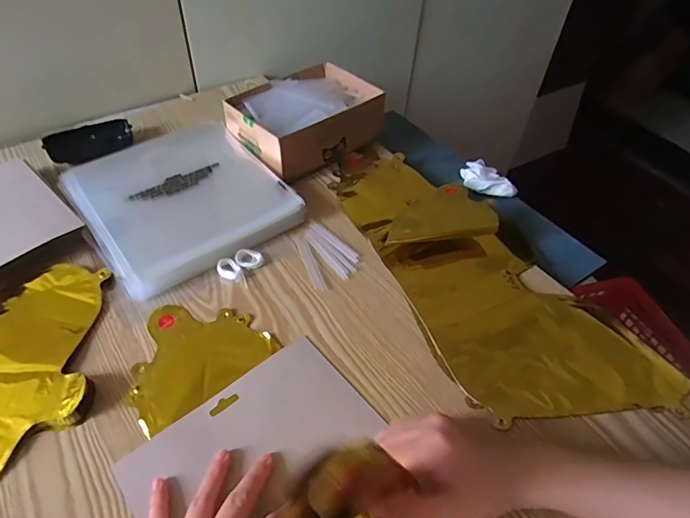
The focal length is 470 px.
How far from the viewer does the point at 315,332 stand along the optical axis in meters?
0.460

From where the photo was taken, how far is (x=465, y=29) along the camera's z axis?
132.2 cm

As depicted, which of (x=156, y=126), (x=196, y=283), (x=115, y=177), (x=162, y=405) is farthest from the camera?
(x=156, y=126)

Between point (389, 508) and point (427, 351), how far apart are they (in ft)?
0.573

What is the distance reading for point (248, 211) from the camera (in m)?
0.548

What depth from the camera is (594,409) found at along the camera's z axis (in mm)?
429

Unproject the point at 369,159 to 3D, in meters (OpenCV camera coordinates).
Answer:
(0.033, -0.139, 0.660)

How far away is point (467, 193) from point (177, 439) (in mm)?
438

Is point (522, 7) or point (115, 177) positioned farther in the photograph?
point (522, 7)

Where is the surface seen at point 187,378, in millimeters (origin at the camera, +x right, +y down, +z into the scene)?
(-143, 108, 418)

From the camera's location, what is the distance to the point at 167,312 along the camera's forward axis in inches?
18.36

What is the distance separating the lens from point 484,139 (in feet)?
5.304

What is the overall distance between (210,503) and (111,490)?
86mm

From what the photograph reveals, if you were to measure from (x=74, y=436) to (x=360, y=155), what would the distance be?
0.476m

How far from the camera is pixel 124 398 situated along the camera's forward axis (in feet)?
1.318

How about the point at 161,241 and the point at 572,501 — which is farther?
the point at 161,241

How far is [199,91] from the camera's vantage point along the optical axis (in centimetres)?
78.2

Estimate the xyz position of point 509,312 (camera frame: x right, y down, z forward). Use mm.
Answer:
(164, 54, 479)

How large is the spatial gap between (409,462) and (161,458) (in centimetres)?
20.1

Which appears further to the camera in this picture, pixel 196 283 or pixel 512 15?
pixel 512 15

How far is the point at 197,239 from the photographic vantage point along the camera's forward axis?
1.713 ft

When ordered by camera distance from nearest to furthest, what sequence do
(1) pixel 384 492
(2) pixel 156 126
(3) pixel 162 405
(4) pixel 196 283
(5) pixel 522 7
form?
(1) pixel 384 492 → (3) pixel 162 405 → (4) pixel 196 283 → (2) pixel 156 126 → (5) pixel 522 7

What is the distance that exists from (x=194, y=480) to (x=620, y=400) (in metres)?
0.374
